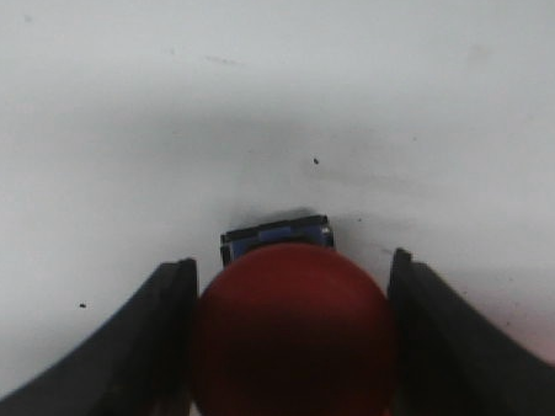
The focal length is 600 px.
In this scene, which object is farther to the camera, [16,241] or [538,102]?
[538,102]

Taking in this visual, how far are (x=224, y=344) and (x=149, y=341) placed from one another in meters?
0.020

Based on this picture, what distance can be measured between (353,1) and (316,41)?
18 millimetres

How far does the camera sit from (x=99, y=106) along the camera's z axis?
0.584ft

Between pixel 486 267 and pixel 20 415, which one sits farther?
pixel 486 267

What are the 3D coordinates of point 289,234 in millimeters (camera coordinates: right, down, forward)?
(3, 7, 169)

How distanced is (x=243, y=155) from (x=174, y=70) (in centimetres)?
3.3

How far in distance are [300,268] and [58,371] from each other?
1.75 inches

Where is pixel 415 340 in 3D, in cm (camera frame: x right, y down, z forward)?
(2.3, 2.2, 10.4)

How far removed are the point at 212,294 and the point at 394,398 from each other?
0.040 meters

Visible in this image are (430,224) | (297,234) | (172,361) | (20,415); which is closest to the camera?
(20,415)

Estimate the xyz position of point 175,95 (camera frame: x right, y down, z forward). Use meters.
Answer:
(-0.031, -0.034, 0.181)

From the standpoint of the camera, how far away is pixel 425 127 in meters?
0.194

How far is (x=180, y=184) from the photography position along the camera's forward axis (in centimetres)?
18.2

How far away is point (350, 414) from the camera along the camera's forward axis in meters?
0.106

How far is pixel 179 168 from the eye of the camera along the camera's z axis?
182 millimetres

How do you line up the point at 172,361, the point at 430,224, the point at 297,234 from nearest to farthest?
the point at 172,361, the point at 297,234, the point at 430,224

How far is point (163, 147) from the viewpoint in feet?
0.594

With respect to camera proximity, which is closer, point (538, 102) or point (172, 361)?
point (172, 361)

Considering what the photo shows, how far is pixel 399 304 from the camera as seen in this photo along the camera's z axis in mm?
114

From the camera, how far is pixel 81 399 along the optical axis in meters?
0.074

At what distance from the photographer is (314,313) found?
0.106 meters

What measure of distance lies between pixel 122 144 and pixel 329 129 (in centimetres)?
6.3
